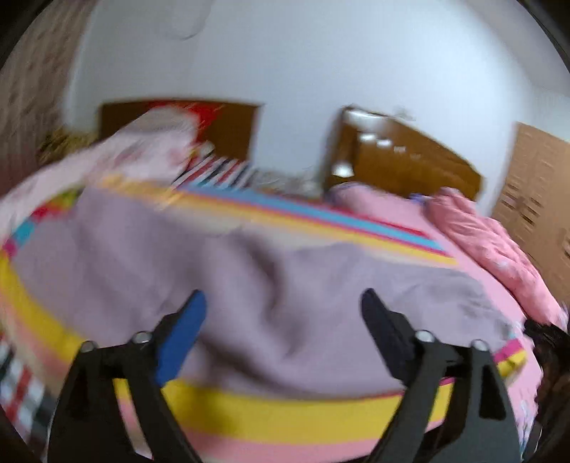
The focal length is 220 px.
> What's farther from the viewpoint: the wooden headboard located at (409, 160) or the striped sheet located at (270, 417)?
the wooden headboard
> distance camera the surface at (437, 294)
~310 mm
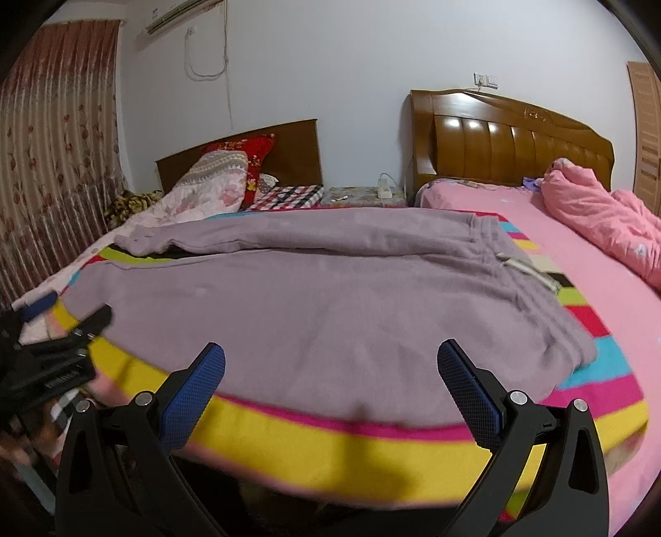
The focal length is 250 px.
> What's farther from the viewpoint: the striped blanket located at (351, 450) or the wooden headboard located at (289, 145)?
the wooden headboard
> distance camera the surface at (436, 477)
~111 mm
